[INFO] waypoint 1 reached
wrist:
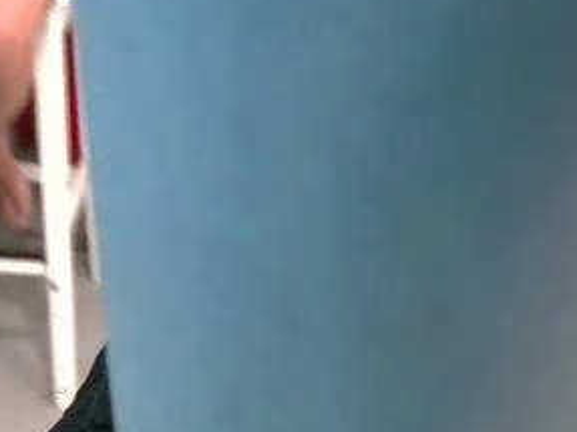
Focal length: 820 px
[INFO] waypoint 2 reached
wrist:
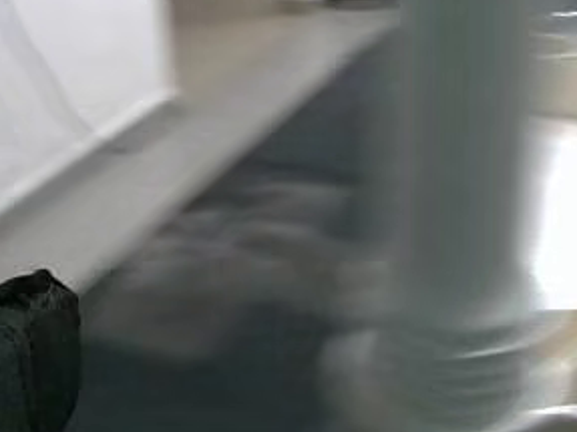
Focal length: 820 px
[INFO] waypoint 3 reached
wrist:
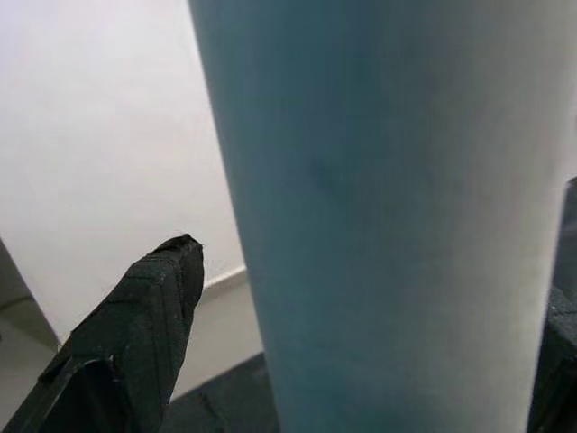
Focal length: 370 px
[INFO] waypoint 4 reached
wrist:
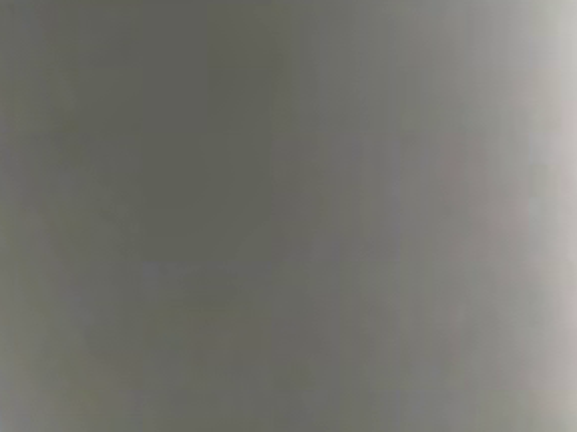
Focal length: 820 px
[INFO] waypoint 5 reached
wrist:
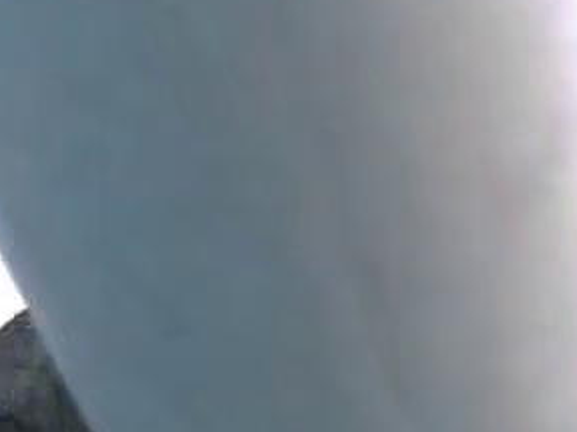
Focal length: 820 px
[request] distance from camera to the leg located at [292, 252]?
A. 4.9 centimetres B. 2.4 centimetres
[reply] A
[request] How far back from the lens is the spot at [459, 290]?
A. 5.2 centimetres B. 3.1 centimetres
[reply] A
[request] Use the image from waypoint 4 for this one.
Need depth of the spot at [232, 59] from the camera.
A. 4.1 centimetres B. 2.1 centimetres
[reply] A
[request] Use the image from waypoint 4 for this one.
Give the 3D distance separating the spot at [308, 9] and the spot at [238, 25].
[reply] 0.4 centimetres
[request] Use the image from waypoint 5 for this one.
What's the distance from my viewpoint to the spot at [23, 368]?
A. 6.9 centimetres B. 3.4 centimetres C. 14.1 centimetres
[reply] A
